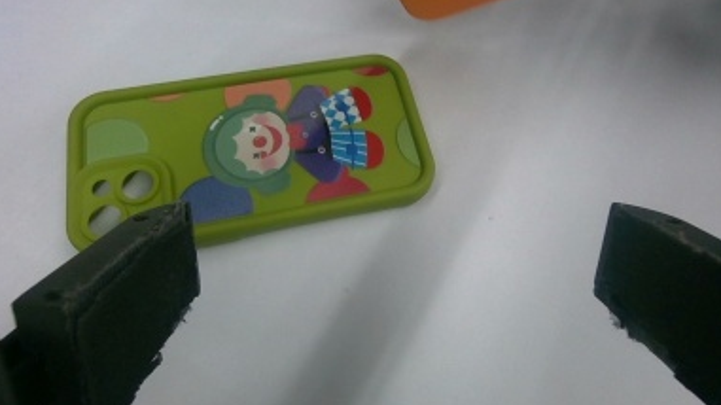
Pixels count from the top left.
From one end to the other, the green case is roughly 15 centimeters.
